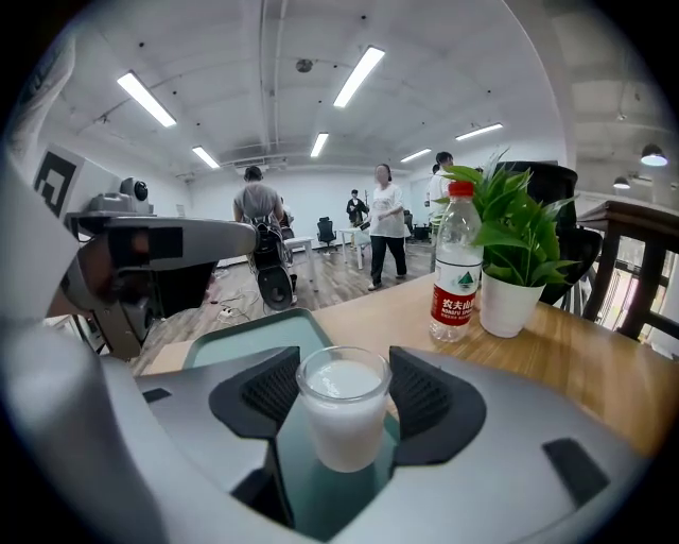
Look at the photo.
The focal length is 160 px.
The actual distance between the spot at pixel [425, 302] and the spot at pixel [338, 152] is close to 232 inches.
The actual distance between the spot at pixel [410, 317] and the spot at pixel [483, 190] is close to 9 inches.
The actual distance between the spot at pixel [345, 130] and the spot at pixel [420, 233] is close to 169 inches.
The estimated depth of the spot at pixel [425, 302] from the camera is 13 inches.
